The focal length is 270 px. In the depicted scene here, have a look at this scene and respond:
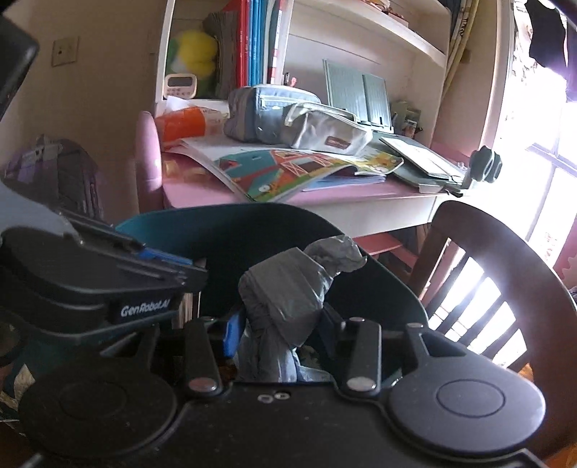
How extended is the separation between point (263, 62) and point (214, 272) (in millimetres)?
509

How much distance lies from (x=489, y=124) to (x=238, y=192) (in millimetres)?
1187

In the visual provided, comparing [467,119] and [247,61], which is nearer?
[247,61]

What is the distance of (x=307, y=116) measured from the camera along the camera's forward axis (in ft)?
1.263

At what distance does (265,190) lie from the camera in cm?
30.6

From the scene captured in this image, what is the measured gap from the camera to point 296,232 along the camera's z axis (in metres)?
0.304

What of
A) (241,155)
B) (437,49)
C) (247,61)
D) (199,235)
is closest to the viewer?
(199,235)

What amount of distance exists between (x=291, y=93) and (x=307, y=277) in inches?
16.86

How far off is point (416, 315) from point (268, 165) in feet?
0.831

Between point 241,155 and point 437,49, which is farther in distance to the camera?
point 437,49

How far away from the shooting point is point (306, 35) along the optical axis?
2.273 feet

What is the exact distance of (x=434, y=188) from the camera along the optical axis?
48.8 centimetres

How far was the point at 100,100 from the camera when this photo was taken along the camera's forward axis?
1.775 ft

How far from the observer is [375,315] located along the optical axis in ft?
0.761

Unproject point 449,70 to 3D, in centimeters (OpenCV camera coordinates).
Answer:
(73.0, -76.7, 81.9)

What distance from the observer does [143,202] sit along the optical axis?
0.315m

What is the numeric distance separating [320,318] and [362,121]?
839 millimetres

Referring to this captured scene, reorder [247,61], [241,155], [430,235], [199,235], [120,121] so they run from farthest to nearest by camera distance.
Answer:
[120,121] > [247,61] > [430,235] > [241,155] > [199,235]

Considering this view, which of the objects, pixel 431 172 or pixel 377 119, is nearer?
pixel 431 172

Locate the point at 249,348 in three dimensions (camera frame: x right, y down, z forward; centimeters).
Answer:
(-1.7, 5.1, 12.6)

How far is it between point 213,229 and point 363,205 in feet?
0.834

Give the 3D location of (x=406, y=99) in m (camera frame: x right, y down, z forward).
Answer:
(0.567, -0.674, 1.009)

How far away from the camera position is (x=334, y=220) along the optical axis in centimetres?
40.3
